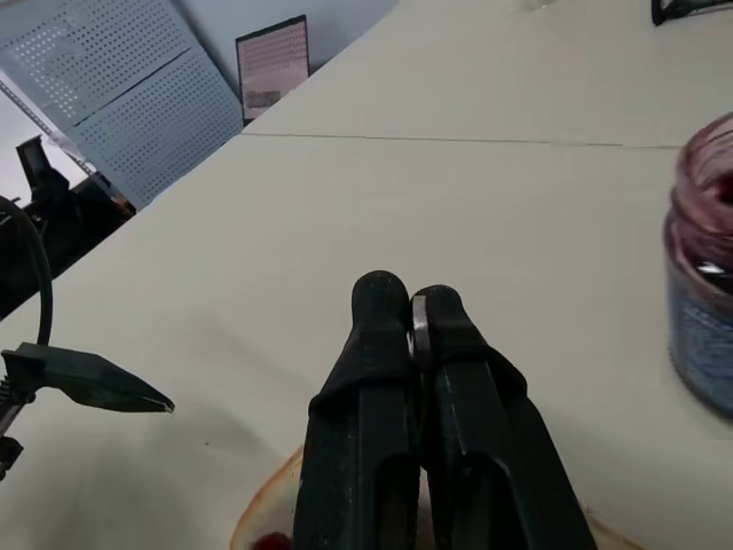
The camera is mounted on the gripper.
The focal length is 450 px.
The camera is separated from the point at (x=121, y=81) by 121.9 centimeters.
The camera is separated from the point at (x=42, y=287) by 24.7 centimeters.
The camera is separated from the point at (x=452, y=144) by 34.0 centimeters.
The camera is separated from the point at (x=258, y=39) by 103.8 centimeters.
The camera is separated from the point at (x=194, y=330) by 31.3 centimeters.
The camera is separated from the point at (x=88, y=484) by 25.1 centimeters.
